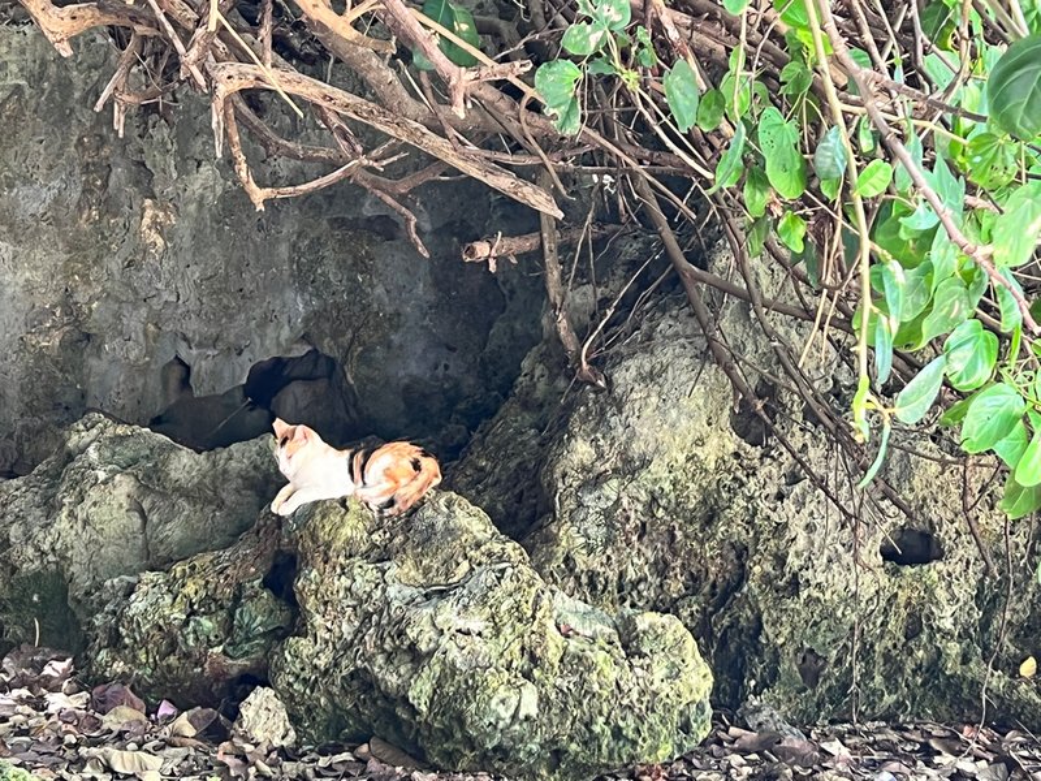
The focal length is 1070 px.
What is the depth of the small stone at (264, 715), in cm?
279.7
